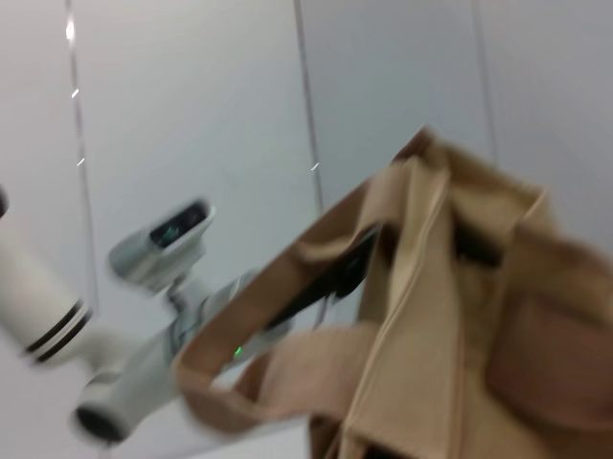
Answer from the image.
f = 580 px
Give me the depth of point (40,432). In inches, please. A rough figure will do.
approx. 33 inches
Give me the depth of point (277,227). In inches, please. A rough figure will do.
approx. 41 inches
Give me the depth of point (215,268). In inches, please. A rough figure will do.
approx. 39 inches
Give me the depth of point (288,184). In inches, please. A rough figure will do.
approx. 42 inches
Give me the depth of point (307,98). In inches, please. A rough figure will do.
approx. 43 inches
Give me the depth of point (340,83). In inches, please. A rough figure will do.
approx. 40 inches
